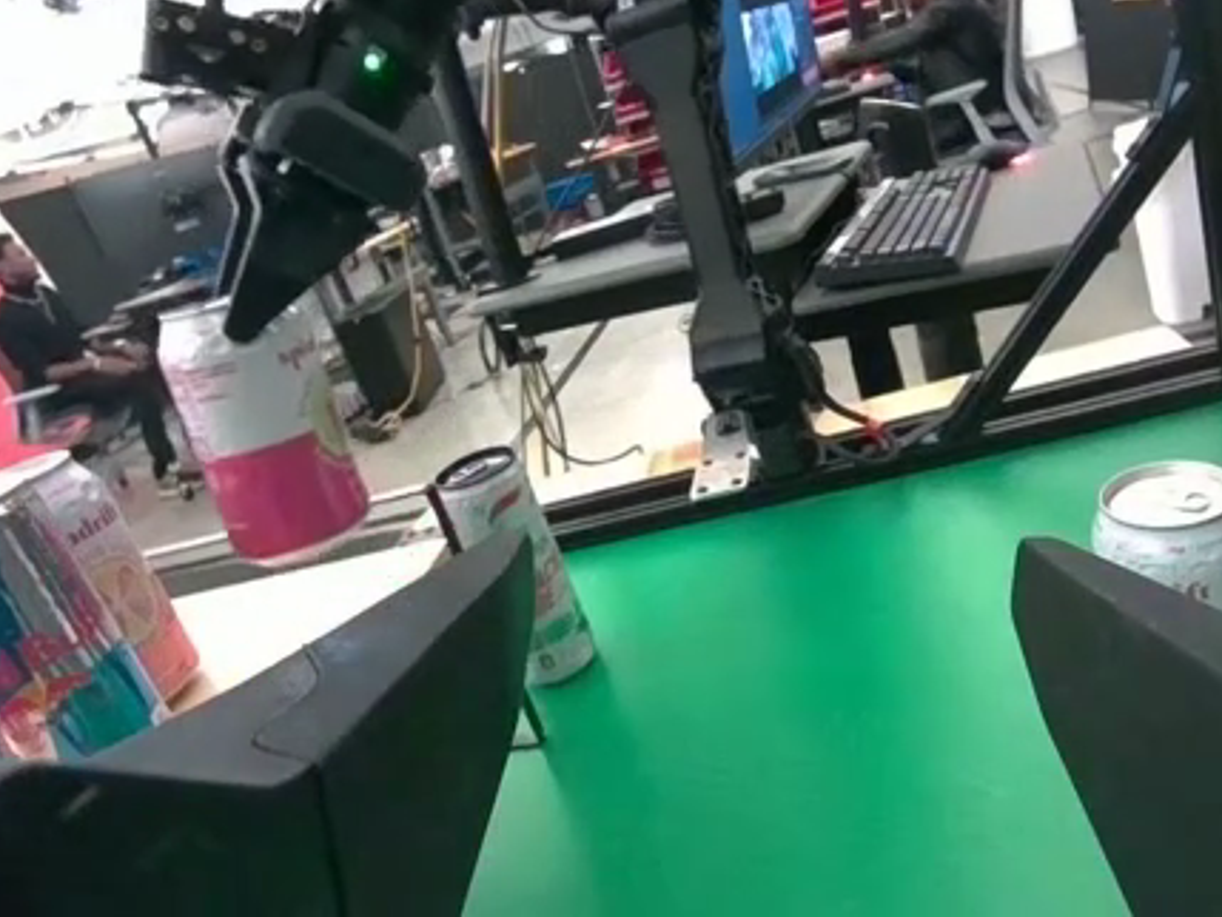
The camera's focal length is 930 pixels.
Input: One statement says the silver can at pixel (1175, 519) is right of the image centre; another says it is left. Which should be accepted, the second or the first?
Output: The first
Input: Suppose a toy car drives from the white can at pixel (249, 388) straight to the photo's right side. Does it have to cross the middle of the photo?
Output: Yes
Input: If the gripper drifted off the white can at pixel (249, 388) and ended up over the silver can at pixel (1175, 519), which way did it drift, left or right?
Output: Right
